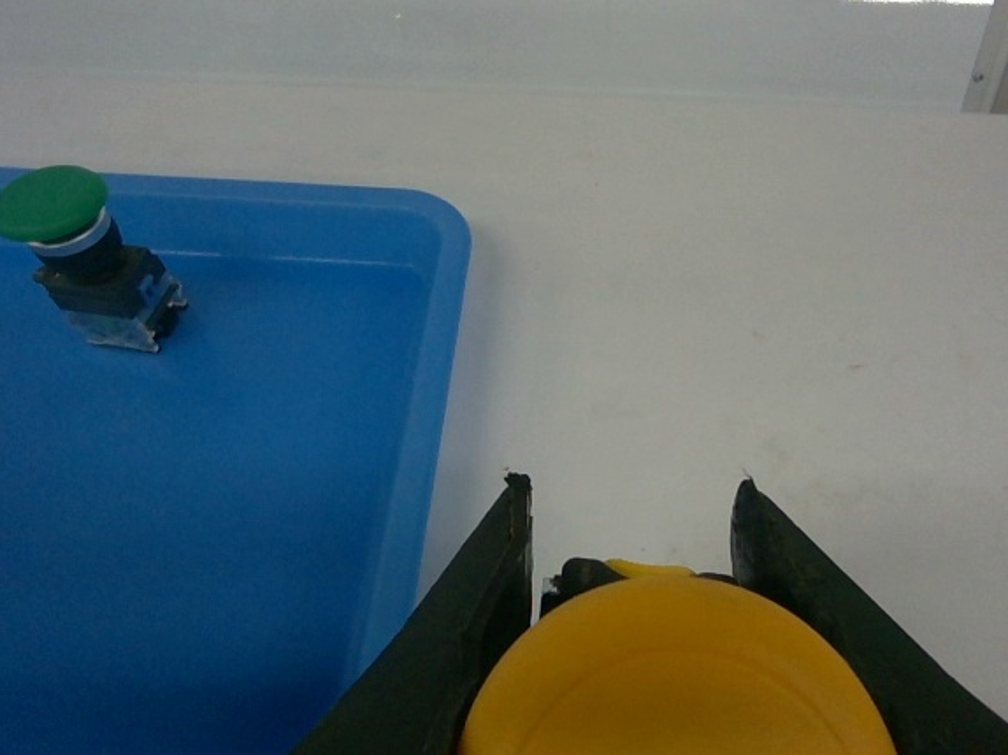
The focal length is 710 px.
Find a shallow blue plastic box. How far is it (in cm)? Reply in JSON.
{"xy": [213, 499], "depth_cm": 26.6}
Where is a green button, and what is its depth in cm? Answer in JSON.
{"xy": [50, 202], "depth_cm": 25.0}
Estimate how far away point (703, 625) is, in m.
0.06
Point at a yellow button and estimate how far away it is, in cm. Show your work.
Location: (650, 666)
Edges: (497, 665), (845, 665)
Size in pixels = 845 − 497 = 348 px
Physical size ≈ 3.2 cm
Depth = focal length × physical size / size in pixels = 710 × 3.2 / 348 = 6.5 cm
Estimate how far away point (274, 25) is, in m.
0.44
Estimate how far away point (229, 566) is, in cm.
25.1
